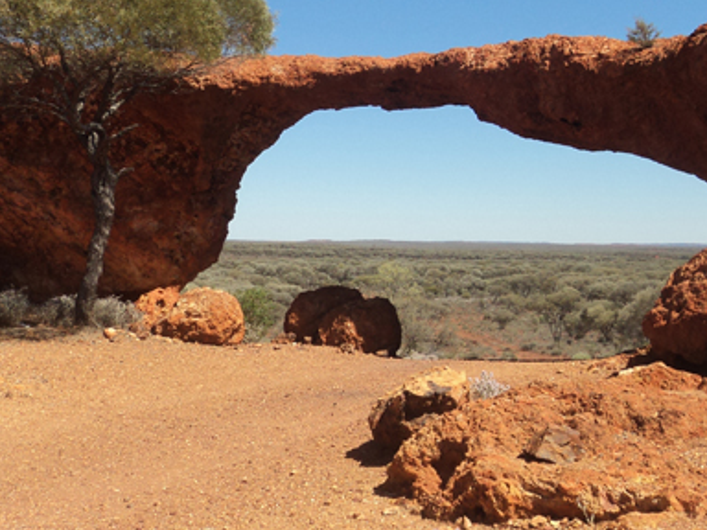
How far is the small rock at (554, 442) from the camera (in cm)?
428.9
